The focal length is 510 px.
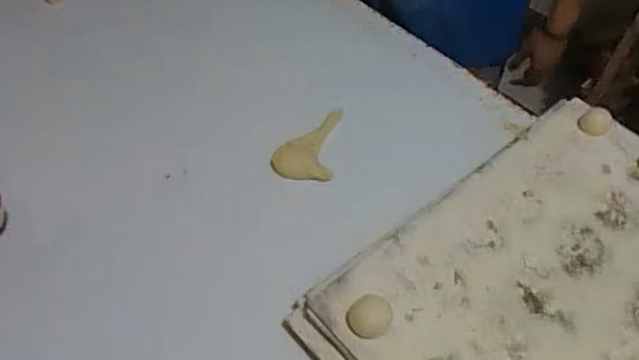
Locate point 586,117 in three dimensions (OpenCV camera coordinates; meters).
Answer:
(0.422, -0.098, 0.795)

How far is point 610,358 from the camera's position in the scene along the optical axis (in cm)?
55.4

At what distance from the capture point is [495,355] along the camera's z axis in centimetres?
55.2

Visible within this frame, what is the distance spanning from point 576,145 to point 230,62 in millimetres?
852

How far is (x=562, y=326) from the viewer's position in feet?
1.90

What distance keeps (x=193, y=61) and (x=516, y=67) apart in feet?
2.53

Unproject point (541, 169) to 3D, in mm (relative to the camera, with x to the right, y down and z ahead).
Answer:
(319, -15, 727)

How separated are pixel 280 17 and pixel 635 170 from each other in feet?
2.75

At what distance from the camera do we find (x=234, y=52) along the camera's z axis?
4.248ft

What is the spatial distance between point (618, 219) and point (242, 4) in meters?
0.95

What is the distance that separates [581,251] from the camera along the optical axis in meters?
0.64

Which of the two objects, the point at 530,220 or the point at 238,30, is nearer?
the point at 530,220

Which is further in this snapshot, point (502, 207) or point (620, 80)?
point (620, 80)

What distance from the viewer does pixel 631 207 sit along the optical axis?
2.272 ft

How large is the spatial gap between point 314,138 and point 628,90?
1.27 meters

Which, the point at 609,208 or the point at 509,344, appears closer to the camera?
the point at 509,344

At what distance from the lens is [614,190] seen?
708 millimetres

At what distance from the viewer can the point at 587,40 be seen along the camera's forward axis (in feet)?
6.45

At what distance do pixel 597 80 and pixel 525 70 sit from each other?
29.48 inches

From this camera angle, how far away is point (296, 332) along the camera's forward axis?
0.60m

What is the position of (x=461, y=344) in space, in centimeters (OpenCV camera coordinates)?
(15.6, 18.1, 55.7)

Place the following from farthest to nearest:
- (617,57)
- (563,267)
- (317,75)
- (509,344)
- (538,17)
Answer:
1. (617,57)
2. (317,75)
3. (538,17)
4. (563,267)
5. (509,344)

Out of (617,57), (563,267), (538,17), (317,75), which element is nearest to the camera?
(563,267)
